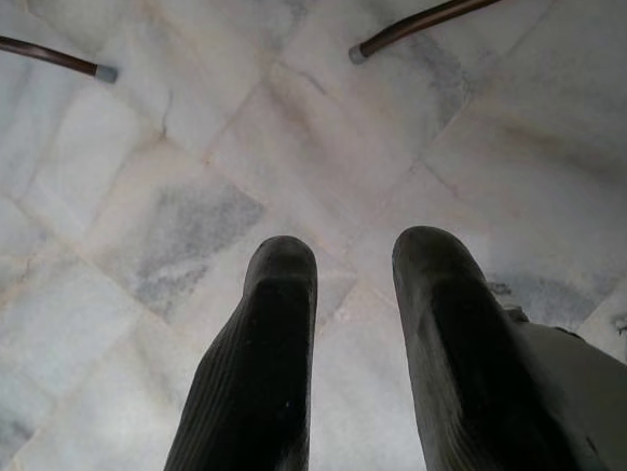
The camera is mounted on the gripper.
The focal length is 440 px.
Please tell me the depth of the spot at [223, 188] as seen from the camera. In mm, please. 715
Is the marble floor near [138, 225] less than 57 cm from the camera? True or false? False.
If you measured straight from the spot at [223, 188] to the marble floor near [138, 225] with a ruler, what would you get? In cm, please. 15.9
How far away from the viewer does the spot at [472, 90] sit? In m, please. 0.646
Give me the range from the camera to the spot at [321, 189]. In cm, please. 68.2
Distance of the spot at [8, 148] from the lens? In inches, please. 32.2
